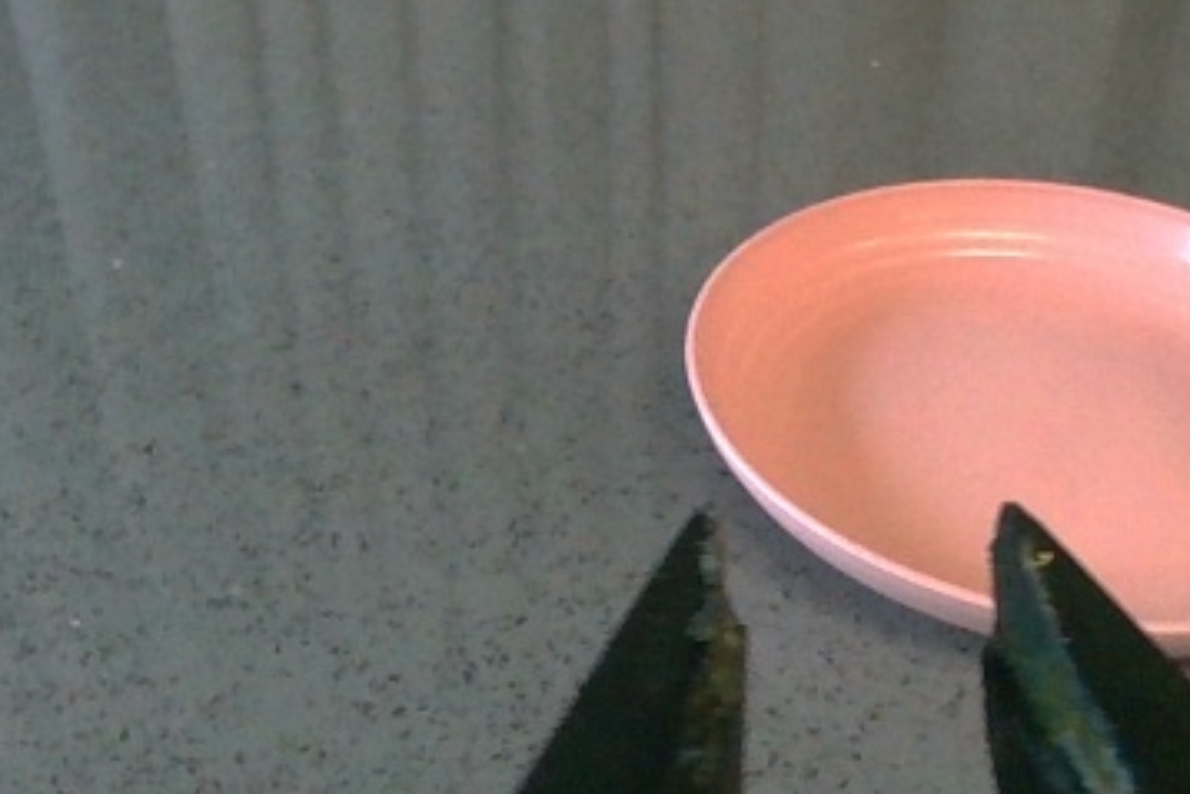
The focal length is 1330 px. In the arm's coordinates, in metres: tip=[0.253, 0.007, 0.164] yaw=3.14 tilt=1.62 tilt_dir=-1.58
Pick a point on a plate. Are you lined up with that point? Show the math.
Plate: at (1078, 390)
Spot straight below the gripper: below the image
Offset right in the image ≈ 0.101 m
Offset up in the image ≈ 0.233 m
Image right, in the arm's axes = (cos(yaw), sin(yaw)) = (cos(3.14), sin(3.14)) = (-1.000, 0.002)
Image up, in the arm's axes = (-sin(yaw), cos(yaw)) = (-0.002, -1.000)
Move = offset right × image right + offset up × image up = 0.101 × (-1.000, 0.002) + 0.233 × (-0.002, -1.000) = (-0.101, -0.233) m
Target = tip + move = (0.253, 0.007) + (-0.101, -0.233) = (0.152, -0.226) m
Distance to move = √((-0.101)² + (-0.233)²) = 0.254 m
Lined up (within 0.02 m)? 0.254 ≥ 0.02, so no
